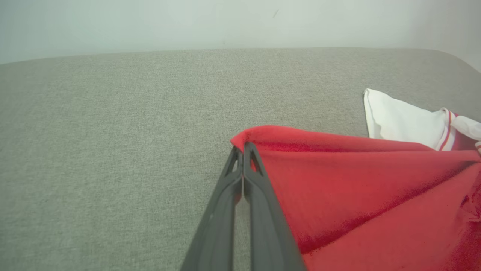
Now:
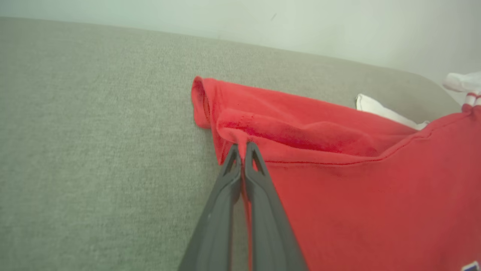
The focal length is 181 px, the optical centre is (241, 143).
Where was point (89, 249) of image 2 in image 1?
[132, 259]
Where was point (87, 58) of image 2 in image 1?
[108, 92]
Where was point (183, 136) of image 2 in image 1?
[197, 156]
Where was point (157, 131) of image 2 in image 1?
[174, 154]
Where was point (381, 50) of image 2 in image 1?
[395, 28]
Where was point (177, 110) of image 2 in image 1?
[189, 132]
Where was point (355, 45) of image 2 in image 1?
[365, 27]
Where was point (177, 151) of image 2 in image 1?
[193, 171]
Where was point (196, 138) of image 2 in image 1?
[208, 157]
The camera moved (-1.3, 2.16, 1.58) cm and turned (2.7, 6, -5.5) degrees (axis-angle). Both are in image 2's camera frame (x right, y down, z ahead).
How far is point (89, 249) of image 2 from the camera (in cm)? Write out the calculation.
Same point in image 1: (132, 259)
Lens distortion: too large to triangulate
Depth ≈ 10.1 cm
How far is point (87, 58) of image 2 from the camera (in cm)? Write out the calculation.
Same point in image 1: (108, 92)
Lens distortion: too large to triangulate
Depth ≈ 18.3 cm
